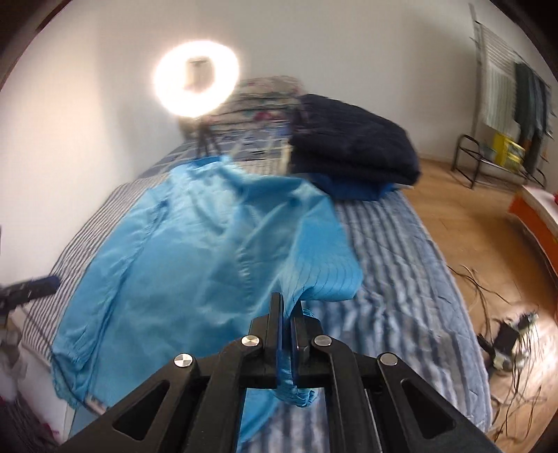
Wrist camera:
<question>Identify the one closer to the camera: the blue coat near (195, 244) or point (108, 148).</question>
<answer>blue coat near (195, 244)</answer>
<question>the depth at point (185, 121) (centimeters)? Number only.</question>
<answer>115.9</answer>
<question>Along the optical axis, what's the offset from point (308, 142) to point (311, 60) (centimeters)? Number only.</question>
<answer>77.0</answer>
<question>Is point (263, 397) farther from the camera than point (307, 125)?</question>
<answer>no</answer>
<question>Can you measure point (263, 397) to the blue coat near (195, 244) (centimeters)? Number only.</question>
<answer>28.0</answer>
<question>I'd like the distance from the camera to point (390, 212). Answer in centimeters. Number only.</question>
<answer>42.9</answer>
